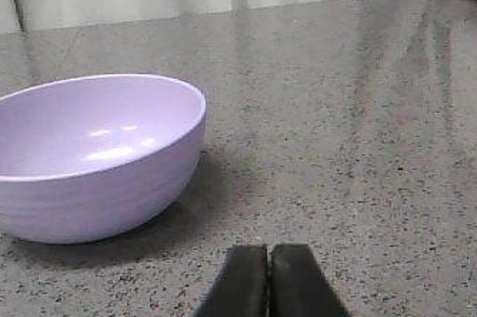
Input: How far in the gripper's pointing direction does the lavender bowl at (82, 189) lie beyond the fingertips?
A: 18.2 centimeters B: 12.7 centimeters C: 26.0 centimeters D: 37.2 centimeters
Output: A
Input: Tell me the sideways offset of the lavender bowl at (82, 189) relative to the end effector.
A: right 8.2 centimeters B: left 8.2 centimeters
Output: B
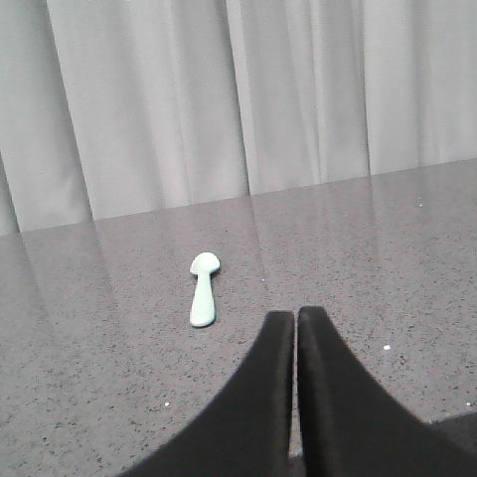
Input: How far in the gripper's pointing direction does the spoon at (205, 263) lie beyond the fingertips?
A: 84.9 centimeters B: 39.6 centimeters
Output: B
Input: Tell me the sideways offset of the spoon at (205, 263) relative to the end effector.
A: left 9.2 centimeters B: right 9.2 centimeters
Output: A
